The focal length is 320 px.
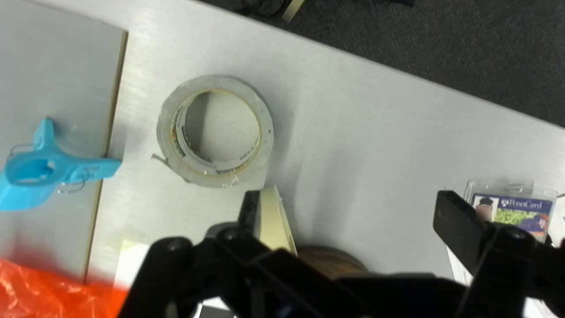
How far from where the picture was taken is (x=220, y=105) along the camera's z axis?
31.7cm

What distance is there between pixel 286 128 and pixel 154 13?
0.16m

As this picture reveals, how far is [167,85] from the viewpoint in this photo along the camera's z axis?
0.31 metres

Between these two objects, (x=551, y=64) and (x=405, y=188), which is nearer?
(x=405, y=188)

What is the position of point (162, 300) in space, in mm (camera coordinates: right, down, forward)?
(-32, 37, 85)

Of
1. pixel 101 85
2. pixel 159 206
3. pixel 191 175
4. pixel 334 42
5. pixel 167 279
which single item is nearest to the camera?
pixel 167 279

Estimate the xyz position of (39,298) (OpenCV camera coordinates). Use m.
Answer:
(-0.255, 0.146, 0.340)

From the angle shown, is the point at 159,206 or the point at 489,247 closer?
the point at 489,247

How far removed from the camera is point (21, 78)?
0.30 metres

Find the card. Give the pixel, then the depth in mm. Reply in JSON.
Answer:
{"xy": [524, 212], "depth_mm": 356}

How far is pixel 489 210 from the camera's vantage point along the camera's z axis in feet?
1.17

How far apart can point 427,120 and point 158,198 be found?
0.29m

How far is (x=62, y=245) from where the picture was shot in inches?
13.73

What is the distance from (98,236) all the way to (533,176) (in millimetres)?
474

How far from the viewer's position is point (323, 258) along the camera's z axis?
353 mm

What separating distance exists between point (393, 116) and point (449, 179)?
95 millimetres

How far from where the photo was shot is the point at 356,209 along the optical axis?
352 millimetres

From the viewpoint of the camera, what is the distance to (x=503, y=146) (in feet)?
1.12
